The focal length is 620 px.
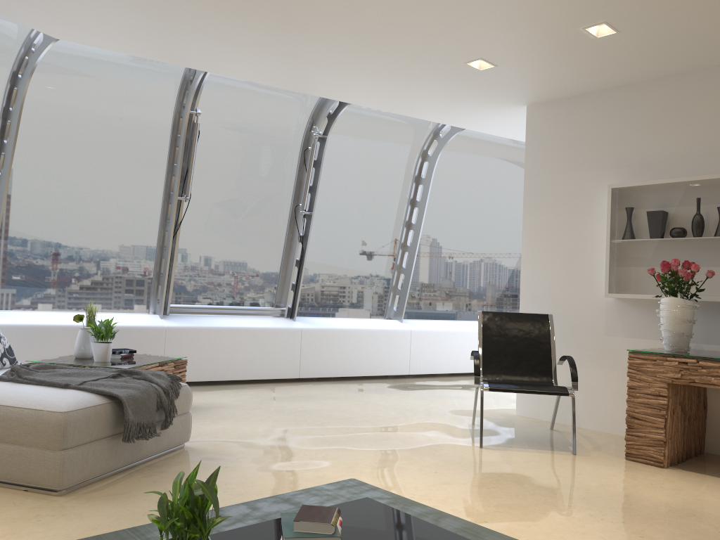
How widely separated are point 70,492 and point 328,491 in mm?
1286

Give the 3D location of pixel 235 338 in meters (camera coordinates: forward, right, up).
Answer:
(6.80, -1.35, -0.75)

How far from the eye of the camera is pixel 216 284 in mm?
7120

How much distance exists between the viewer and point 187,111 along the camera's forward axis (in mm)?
6117

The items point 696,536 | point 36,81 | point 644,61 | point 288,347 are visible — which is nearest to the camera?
point 696,536

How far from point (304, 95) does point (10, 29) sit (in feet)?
9.11

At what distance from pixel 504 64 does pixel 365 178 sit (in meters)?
3.01

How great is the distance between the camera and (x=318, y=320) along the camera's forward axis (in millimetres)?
7552

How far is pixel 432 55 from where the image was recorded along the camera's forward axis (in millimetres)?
4769

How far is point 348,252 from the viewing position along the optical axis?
784 centimetres

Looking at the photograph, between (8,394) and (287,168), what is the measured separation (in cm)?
440

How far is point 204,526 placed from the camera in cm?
170

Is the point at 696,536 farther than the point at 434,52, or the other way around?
the point at 434,52

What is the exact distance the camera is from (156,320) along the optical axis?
6.52m

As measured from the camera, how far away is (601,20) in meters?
4.06

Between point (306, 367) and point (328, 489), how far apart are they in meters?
3.95

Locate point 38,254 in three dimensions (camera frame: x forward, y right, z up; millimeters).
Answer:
(6157, -3176, 156)

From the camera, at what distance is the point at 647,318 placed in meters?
4.97

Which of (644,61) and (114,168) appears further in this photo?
(114,168)

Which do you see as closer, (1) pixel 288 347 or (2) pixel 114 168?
(2) pixel 114 168

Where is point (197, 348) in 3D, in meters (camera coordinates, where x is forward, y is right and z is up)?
(6.59, -1.71, -0.83)

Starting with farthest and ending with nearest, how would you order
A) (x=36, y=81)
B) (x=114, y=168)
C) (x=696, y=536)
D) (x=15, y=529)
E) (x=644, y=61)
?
1. (x=114, y=168)
2. (x=36, y=81)
3. (x=644, y=61)
4. (x=696, y=536)
5. (x=15, y=529)

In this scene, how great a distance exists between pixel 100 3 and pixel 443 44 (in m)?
2.37
